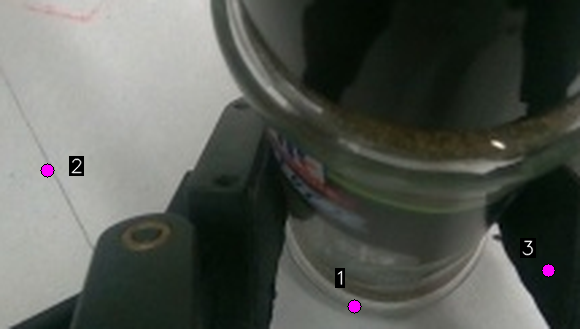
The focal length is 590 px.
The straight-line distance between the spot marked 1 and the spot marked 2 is 7 cm.
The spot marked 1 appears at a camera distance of 12 cm.
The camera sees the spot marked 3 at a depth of 8 cm.
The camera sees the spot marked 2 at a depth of 14 cm.
